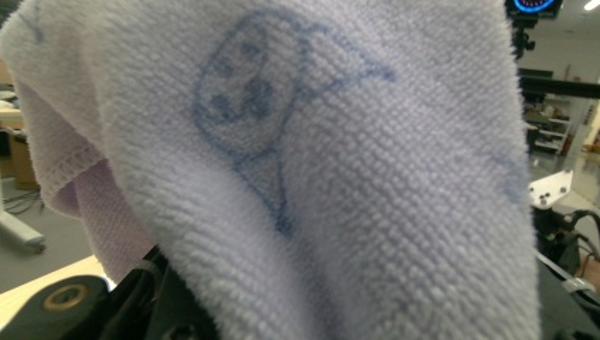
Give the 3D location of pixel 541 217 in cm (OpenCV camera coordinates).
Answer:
(28.6, 5.6, 36.1)

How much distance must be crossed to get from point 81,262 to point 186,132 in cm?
47.9

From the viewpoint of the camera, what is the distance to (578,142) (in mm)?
2500

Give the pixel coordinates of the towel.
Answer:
(319, 176)

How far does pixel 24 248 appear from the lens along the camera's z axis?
1.384 meters

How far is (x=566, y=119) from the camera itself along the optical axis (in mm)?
2555

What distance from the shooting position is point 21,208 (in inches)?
65.90

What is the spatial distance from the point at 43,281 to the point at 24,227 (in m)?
1.420

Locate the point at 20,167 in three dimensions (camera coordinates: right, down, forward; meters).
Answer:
(-1.699, -0.012, 1.851)

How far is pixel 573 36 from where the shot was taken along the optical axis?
240.7 centimetres

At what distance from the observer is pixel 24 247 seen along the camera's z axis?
4.548ft

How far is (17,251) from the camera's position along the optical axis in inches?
53.40

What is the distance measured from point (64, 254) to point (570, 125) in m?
3.614

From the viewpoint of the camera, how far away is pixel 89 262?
0.421 m
